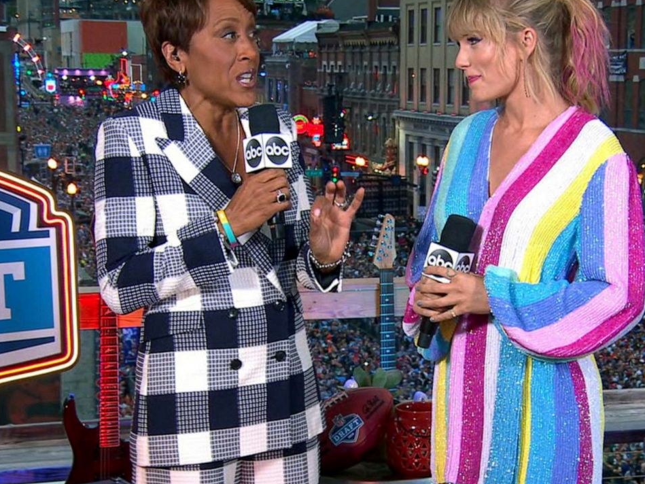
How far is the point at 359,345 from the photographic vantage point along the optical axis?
1384cm

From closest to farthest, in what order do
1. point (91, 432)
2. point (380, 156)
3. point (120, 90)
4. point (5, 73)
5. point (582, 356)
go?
point (582, 356)
point (91, 432)
point (5, 73)
point (380, 156)
point (120, 90)

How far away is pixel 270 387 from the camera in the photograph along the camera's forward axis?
1694mm

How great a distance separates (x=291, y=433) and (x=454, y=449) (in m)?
0.28

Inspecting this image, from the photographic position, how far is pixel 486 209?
156 centimetres

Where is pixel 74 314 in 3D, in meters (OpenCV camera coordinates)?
(-0.57, 0.17, 2.42)

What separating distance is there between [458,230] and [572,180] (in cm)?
18

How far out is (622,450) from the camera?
6938 mm

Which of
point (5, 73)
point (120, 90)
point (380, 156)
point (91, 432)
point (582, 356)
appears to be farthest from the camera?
point (120, 90)

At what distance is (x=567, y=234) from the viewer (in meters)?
1.51

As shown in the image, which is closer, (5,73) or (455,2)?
(455,2)

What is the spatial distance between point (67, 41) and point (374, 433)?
3893cm

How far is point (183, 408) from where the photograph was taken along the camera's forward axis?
64.9 inches

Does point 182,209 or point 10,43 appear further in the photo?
point 10,43

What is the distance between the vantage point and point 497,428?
60.9 inches

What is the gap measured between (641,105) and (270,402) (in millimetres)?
21540

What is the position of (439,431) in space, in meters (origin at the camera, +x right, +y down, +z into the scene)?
(0.19, 0.30, 1.64)

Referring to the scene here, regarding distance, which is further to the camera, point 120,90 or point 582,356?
point 120,90

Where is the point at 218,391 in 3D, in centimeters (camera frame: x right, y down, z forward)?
(-17, 24, 166)

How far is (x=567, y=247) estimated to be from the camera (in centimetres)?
152

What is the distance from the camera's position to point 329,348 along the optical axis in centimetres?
1337

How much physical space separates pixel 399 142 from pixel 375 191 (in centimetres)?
332

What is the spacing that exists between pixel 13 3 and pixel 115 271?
59.3 ft
